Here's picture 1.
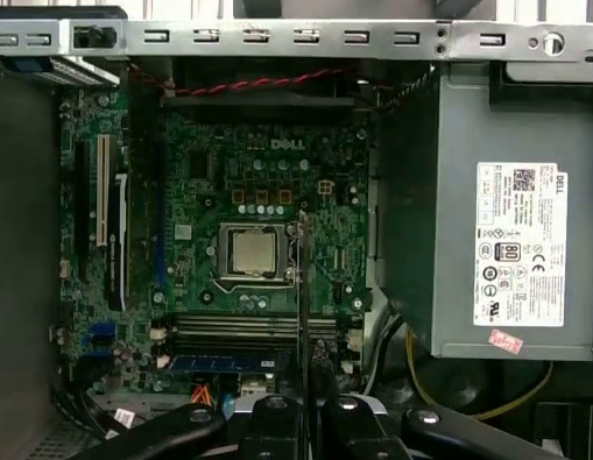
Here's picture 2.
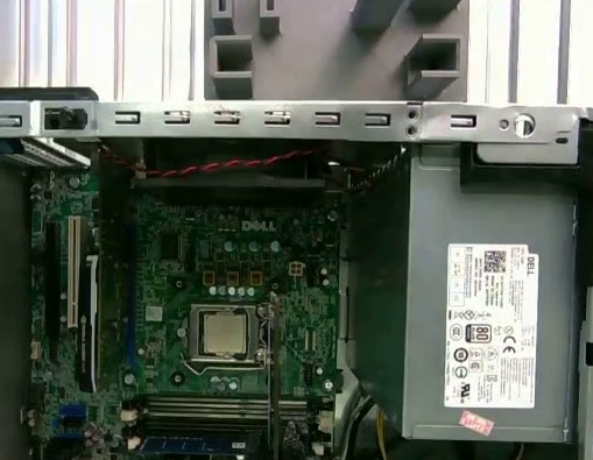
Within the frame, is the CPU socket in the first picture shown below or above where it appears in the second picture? above
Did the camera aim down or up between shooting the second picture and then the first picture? down
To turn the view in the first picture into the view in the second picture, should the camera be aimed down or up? up
